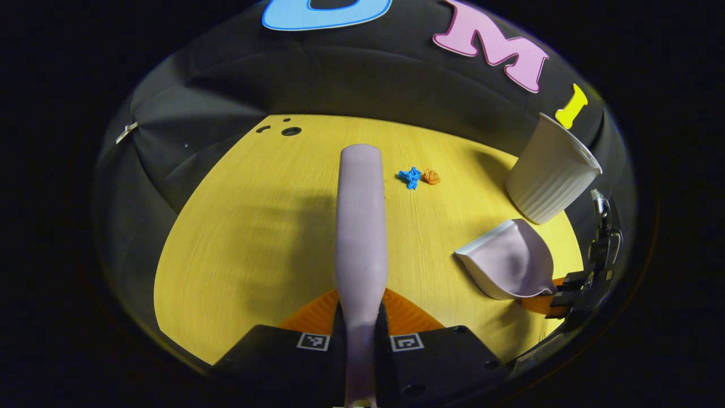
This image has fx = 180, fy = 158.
z offset the dustpan at pixel 509,260 from the small broom at pixel 361,226 - 10.7cm
z offset pixel 243,162 from the yellow wooden table at pixel 255,226 - 8.3cm
z offset pixel 430,199 from pixel 418,250 - 6.5cm
z offset pixel 317,135 from pixel 323,194 - 10.9cm
the blue crumpled scrap at pixel 410,177 camera range - 31.7cm
